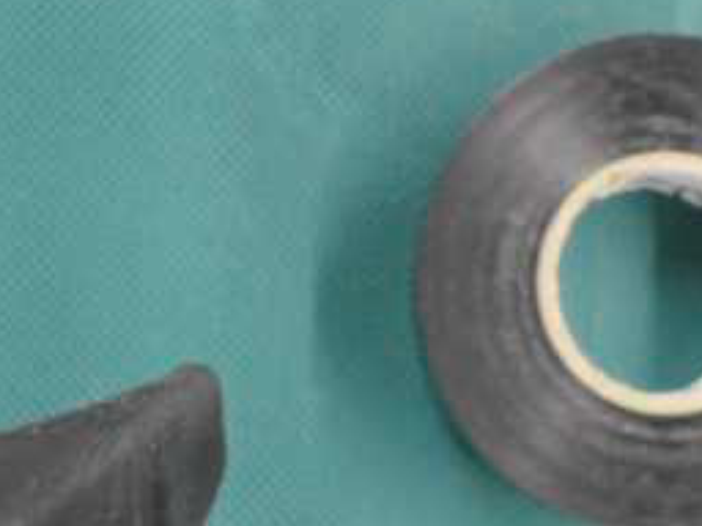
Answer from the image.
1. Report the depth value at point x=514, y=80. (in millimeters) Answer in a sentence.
The distance from the camera to point x=514, y=80 is 264 millimetres.
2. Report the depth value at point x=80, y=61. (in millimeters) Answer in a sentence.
The distance from the camera to point x=80, y=61 is 262 millimetres.
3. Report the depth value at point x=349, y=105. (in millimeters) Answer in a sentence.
The distance from the camera to point x=349, y=105 is 263 millimetres.
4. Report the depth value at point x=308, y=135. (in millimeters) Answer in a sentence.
The distance from the camera to point x=308, y=135 is 262 millimetres.
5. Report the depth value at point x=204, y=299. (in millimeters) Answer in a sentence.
The distance from the camera to point x=204, y=299 is 259 millimetres.
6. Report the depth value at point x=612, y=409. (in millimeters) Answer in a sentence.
The distance from the camera to point x=612, y=409 is 241 millimetres.
